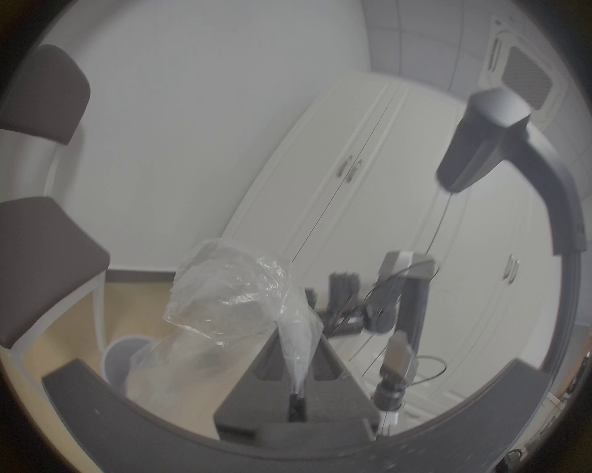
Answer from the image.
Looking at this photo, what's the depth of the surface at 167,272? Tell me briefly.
In this image, the depth of the surface at 167,272 is roughly 797mm.

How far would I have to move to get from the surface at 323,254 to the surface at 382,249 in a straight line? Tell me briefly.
The distance from the surface at 323,254 to the surface at 382,249 is 212mm.

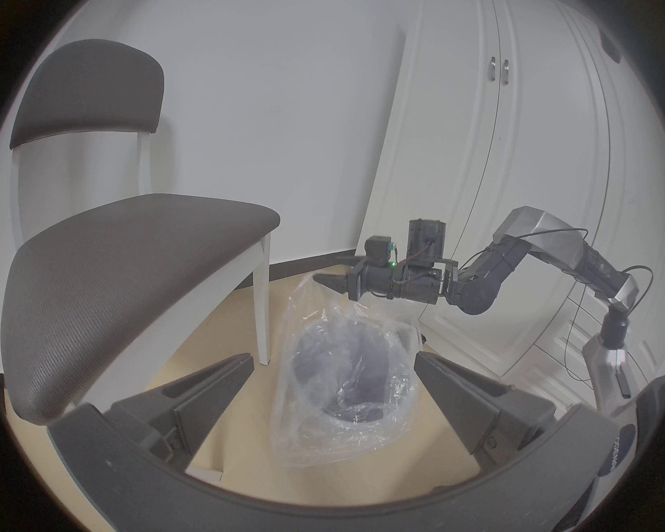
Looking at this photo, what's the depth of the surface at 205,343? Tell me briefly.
In this image, the depth of the surface at 205,343 is roughly 467mm.

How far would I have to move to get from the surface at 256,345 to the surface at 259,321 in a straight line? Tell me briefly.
The distance from the surface at 256,345 to the surface at 259,321 is 200mm.

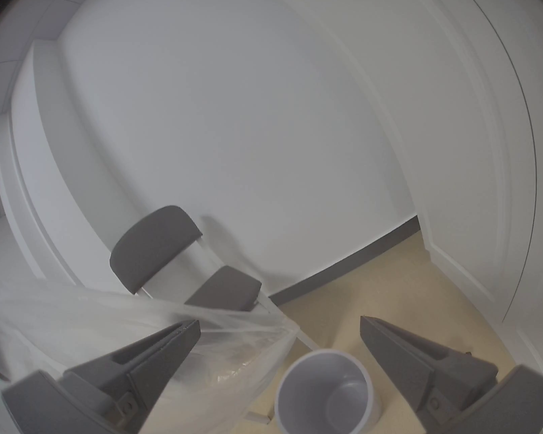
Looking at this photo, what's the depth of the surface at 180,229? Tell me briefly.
In this image, the depth of the surface at 180,229 is roughly 659mm.

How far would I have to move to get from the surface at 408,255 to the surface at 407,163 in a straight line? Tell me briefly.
The distance from the surface at 408,255 to the surface at 407,163 is 473mm.

